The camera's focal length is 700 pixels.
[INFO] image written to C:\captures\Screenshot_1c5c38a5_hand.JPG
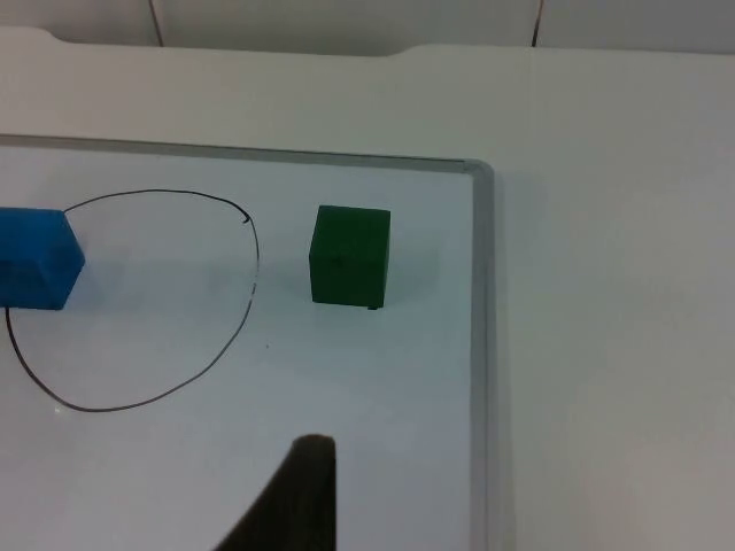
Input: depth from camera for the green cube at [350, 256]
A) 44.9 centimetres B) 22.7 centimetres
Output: A)
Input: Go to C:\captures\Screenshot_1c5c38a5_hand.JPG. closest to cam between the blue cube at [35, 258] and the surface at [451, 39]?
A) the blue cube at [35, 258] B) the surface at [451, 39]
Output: A)
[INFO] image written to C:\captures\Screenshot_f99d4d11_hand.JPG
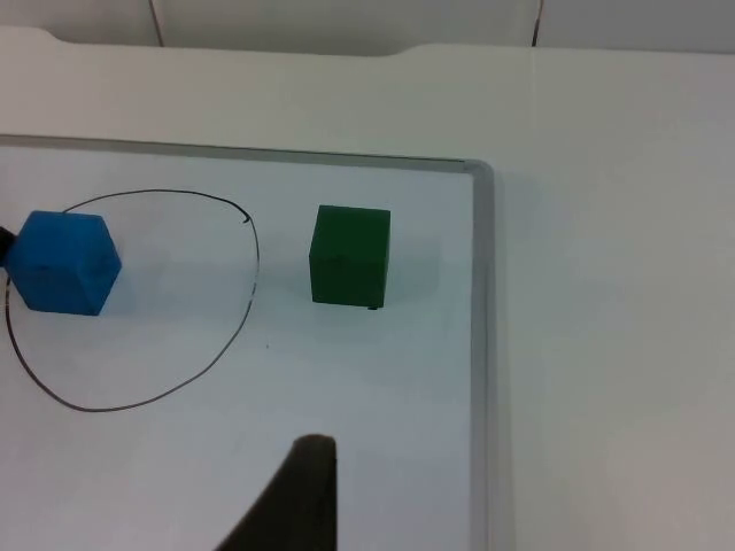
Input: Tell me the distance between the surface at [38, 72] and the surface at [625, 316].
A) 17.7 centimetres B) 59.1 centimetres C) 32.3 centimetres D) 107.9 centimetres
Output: B)
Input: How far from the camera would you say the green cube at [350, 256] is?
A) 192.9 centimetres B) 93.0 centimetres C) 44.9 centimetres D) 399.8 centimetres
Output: C)
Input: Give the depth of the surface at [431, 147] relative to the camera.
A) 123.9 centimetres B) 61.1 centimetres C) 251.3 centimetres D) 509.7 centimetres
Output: B)
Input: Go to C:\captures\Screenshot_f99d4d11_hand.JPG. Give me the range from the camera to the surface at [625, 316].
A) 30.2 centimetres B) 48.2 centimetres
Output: B)
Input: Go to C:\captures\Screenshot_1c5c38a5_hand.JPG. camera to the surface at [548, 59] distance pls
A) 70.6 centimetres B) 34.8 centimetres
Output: A)
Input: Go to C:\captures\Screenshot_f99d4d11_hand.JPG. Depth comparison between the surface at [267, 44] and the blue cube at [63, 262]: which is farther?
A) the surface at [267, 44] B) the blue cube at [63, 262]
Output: A)
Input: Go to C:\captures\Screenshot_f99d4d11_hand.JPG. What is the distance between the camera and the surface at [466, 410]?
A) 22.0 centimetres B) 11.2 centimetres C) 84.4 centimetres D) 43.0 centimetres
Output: D)
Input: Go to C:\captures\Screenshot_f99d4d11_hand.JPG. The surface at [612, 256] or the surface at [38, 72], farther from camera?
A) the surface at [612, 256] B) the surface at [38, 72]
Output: B)
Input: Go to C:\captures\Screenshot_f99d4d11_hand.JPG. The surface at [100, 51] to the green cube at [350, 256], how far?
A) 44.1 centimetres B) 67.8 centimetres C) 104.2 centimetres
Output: A)
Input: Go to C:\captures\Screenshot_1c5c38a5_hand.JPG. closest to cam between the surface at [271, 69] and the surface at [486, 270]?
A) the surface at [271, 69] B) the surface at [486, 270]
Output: B)
